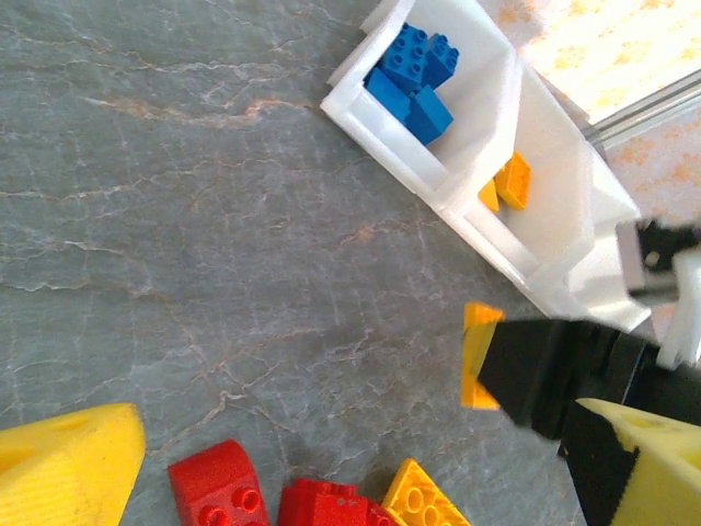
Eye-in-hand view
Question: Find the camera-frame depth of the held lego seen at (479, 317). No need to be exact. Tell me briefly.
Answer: Depth: 0.26 m.

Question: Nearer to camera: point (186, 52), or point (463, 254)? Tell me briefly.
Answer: Point (186, 52), by the look of it.

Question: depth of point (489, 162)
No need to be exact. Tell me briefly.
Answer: 0.32 m.

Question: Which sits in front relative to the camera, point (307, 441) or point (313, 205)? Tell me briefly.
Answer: Closer: point (307, 441)

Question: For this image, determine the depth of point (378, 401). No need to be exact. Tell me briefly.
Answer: 0.28 m or so.

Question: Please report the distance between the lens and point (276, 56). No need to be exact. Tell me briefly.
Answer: Roughly 0.31 m.

